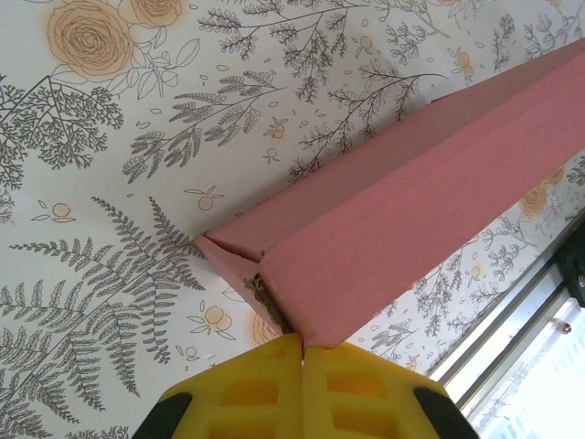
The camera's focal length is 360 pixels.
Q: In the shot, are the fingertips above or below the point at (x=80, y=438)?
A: above
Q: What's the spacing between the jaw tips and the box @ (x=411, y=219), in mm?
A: 46
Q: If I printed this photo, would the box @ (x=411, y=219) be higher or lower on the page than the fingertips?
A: higher
